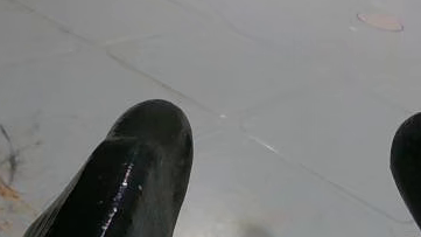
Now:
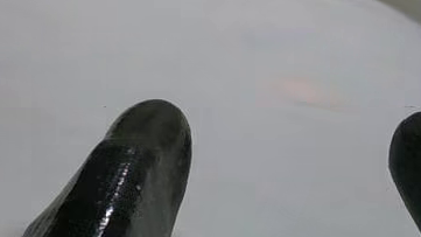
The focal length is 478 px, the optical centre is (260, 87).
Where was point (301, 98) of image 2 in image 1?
[395, 28]
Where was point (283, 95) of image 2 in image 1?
[379, 24]
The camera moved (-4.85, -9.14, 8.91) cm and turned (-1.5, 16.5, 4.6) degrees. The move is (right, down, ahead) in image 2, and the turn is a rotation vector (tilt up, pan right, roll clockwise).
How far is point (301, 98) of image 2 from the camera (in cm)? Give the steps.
In image 1: (395, 28)
Lens distortion: small
Corrected for the turn = (395, 28) rotated by (1.5, -16.5, -4.6) degrees = (249, 13)
Parallax in y = 13 - 98 = -85 px
Pixels from centre = 13 - 87 = -74 px
Depth = (focal length * move down - pixels from centre * move ahead) / parallax = (478 * (-9.14) - (-74) * 8.91) / (-85) = (-4368.92 - (-659.34)) / (-85) = -3709.58 / (-85) = 43.6 cm
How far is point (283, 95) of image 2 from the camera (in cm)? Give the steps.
In image 1: (379, 24)
Lens distortion: small
Corrected for the turn = (379, 24) rotated by (1.5, -16.5, -4.6) degrees = (234, 9)
Parallax in y = 9 - 95 = -86 px
Pixels from centre = 9 - 87 = -78 px
Depth = (focal length * move down - pixels from centre * move ahead) / parallax = (478 * (-9.14) - (-78) * 8.91) / (-86) = (-4368.92 - (-694.98)) / (-86) = -3673.94 / (-86) = 42.7 cm
